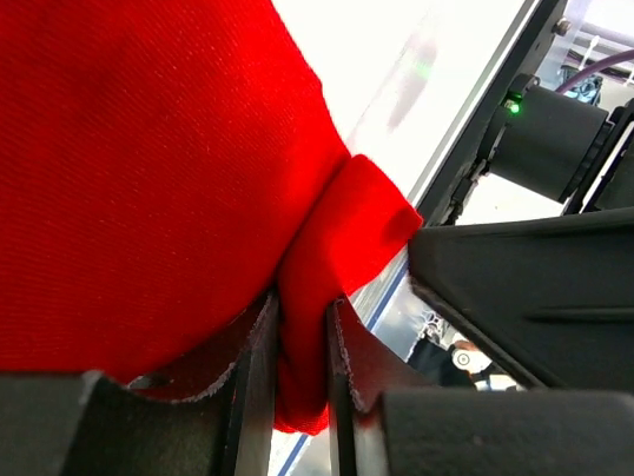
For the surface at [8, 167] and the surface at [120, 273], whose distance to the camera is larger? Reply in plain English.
Between the surface at [8, 167] and the surface at [120, 273], the greater distance from the camera belongs to the surface at [120, 273].
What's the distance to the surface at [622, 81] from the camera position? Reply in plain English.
Seen from the camera, the surface at [622, 81] lies at a depth of 55.1 cm.
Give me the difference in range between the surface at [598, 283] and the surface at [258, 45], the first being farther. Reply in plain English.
The additional distance from the camera to the surface at [598, 283], beyond the surface at [258, 45], is 2.7 cm.
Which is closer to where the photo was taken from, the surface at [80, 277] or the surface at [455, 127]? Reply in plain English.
Looking at the surface at [80, 277] and the surface at [455, 127], the camera sits closer to the surface at [80, 277].
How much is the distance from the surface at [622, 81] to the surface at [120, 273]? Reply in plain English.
In the real scene, the surface at [622, 81] and the surface at [120, 273] are separated by 64.9 cm, point to point.
